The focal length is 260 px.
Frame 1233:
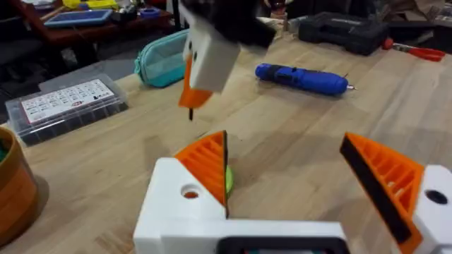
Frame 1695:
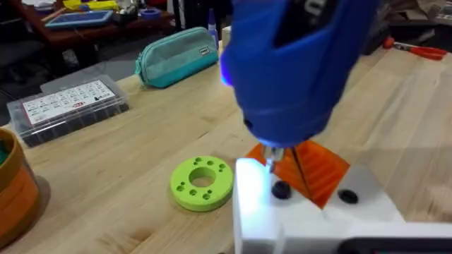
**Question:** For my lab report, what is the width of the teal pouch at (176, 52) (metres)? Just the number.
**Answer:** 0.106

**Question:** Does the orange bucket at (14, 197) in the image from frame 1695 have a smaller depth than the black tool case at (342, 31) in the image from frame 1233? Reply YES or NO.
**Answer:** YES

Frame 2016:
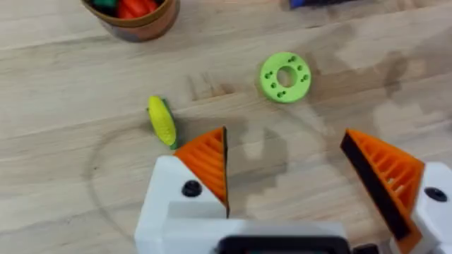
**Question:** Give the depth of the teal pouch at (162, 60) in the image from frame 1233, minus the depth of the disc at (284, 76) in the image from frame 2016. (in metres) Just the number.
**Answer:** 0.139

